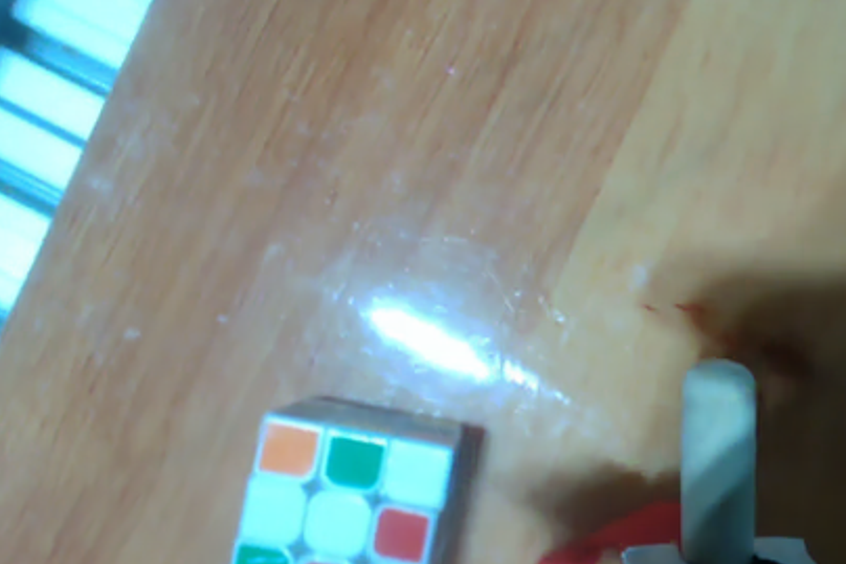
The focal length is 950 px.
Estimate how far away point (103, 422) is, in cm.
32.8
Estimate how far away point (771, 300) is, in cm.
32.6
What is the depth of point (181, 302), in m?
0.327
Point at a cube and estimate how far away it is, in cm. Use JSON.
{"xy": [357, 462], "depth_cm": 27.0}
